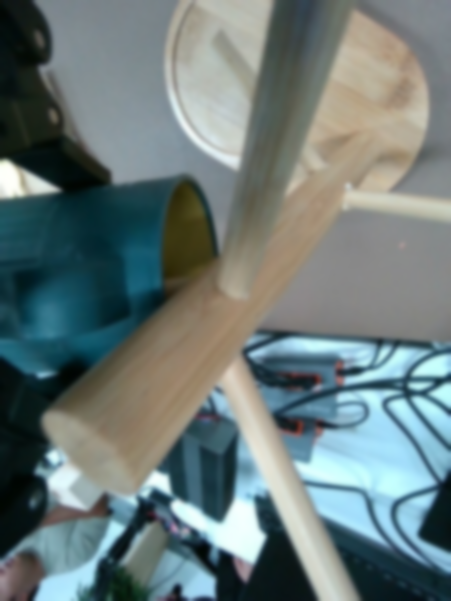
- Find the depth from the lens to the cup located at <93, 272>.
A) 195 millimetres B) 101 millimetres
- B
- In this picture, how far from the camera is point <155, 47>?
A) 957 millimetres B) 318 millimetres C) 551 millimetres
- B
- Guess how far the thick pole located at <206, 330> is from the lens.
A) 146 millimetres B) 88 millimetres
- B
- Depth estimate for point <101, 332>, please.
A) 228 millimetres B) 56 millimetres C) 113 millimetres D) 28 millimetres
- C
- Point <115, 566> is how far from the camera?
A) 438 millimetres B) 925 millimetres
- B
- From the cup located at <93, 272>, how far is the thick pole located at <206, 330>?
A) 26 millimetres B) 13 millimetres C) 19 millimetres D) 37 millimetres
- D
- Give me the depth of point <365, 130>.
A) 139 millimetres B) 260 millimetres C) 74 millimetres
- B
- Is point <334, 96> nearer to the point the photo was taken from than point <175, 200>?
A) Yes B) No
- B
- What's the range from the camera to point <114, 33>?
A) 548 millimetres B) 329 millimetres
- B
